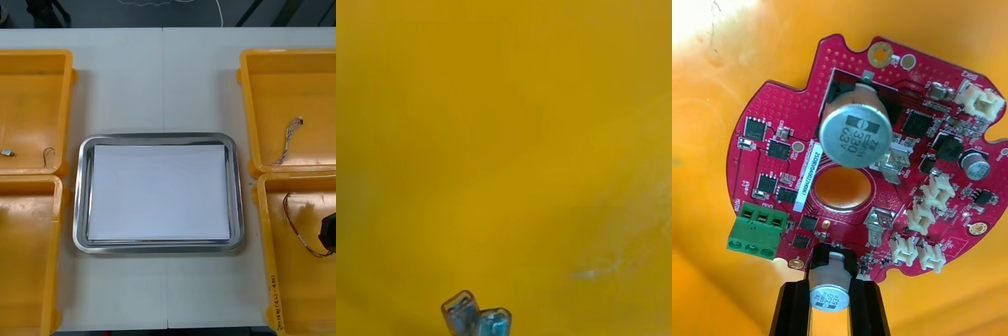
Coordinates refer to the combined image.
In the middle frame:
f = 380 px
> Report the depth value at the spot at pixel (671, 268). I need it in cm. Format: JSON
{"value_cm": 12.8}
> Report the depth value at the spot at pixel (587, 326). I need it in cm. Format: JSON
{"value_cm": 13.7}
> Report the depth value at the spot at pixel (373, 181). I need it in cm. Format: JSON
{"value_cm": 11.1}
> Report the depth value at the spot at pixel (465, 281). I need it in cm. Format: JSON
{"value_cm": 12.7}
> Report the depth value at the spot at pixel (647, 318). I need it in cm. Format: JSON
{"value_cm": 13.7}
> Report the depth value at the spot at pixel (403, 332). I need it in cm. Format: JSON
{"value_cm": 13.6}
